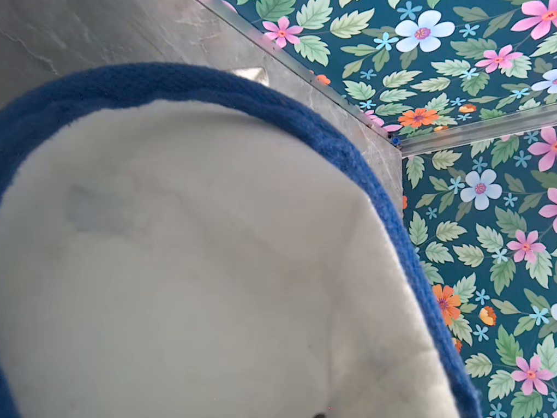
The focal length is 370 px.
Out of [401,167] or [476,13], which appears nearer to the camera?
[476,13]

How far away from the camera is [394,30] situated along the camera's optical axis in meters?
0.543

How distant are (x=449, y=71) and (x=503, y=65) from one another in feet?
0.305

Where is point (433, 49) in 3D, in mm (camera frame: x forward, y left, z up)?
(574, -256, 244)

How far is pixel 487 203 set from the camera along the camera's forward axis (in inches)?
30.08

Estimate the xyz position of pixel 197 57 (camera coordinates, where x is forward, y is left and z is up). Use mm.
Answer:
(461, 90, 166)

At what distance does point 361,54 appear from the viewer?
59.8cm

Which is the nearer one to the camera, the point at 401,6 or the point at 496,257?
the point at 401,6

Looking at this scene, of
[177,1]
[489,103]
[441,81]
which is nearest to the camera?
[177,1]

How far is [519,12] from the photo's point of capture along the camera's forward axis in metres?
0.478

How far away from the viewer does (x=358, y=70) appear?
63.9cm

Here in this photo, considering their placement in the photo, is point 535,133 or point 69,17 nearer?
point 69,17

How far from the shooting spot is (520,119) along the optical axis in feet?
2.364

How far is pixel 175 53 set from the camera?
0.440 m

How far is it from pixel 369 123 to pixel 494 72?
0.265m

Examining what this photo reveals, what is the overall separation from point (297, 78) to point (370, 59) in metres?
0.130

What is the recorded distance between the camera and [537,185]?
69.5cm

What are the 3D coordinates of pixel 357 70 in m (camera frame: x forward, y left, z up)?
(0.639, -0.142, 0.227)

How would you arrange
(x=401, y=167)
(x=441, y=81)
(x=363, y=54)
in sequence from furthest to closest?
(x=401, y=167)
(x=441, y=81)
(x=363, y=54)

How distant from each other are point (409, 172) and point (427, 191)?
0.235ft

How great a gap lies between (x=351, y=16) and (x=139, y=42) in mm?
288

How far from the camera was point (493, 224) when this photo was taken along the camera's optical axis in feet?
2.456

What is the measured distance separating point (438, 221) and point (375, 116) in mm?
288
